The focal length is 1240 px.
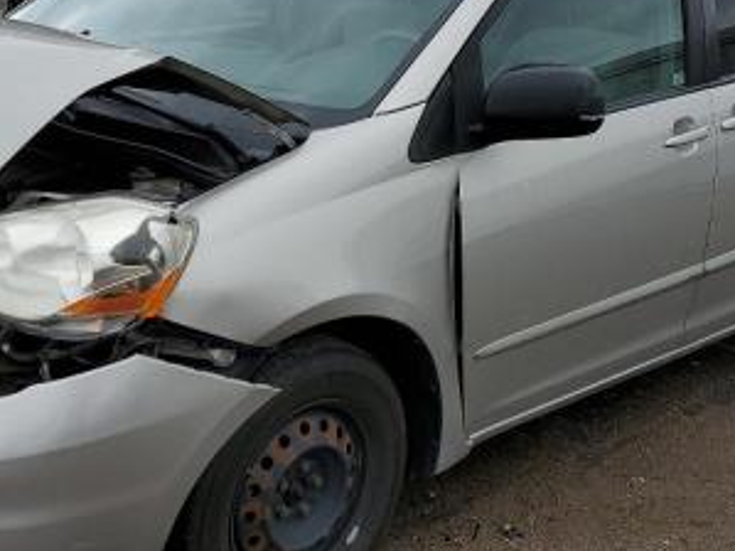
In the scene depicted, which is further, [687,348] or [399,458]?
[687,348]

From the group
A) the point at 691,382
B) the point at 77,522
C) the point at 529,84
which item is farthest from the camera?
the point at 691,382

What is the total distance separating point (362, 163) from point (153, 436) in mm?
797

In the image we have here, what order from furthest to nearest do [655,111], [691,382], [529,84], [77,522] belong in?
[691,382]
[655,111]
[529,84]
[77,522]

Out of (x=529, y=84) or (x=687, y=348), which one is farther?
(x=687, y=348)

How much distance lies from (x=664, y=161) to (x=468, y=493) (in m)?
1.11

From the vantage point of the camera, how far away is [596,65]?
338 centimetres

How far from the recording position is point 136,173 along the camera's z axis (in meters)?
2.65

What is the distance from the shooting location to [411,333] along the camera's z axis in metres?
2.89

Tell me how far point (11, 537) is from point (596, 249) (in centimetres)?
174

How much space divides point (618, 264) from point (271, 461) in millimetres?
1243

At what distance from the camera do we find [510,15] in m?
3.16

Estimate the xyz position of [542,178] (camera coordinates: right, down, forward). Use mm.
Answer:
(442, -246, 3131)

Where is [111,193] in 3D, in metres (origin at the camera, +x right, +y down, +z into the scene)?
(-0.53, -0.17, 2.56)

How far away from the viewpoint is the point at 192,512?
2530 millimetres

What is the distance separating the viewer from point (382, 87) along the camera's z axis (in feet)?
9.68

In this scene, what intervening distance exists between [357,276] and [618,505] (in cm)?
135

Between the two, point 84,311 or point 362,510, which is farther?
point 362,510

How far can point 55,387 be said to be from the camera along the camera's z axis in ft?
7.47

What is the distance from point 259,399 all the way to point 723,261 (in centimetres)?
192

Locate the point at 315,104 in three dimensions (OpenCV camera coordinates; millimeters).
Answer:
(-124, -412, 2963)

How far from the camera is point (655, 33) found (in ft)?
11.7

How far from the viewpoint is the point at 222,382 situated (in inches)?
96.6
